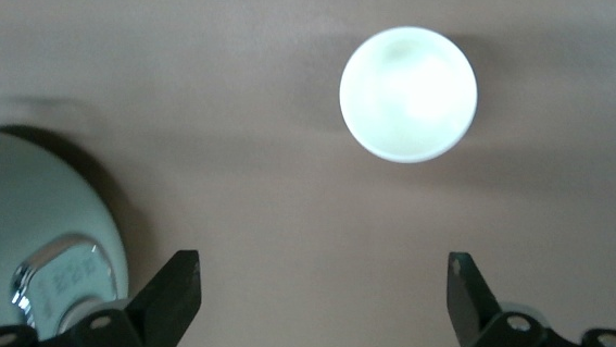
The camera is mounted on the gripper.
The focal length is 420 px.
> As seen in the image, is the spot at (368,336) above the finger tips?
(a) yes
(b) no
b
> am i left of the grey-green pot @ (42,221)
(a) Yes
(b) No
b
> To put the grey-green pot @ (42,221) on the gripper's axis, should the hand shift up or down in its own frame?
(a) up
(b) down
b
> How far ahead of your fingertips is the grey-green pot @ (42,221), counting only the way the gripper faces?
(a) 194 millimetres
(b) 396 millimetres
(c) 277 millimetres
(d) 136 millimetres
d
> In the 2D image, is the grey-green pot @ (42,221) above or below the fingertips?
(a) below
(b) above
b
